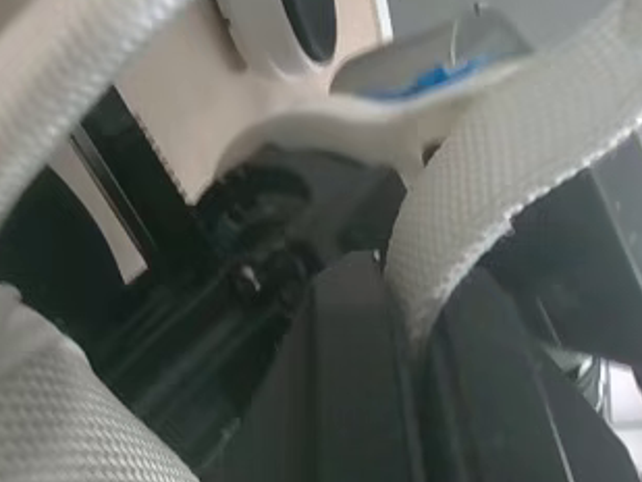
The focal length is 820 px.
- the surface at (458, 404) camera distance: 6.6 cm.
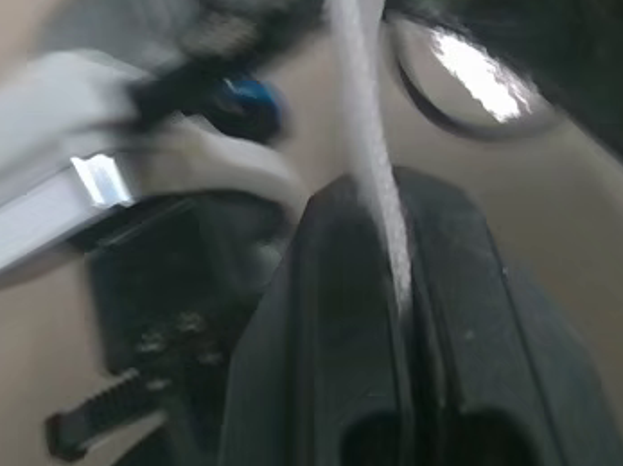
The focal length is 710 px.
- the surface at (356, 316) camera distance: 6.5 cm.
